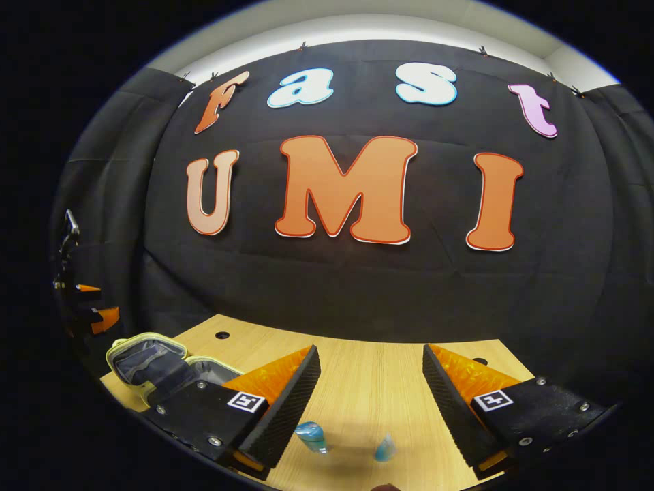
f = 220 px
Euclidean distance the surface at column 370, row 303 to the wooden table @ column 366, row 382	25.0 cm
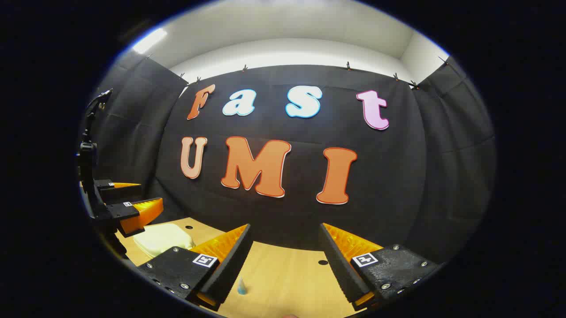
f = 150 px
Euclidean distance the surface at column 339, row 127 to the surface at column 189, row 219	118.9 cm
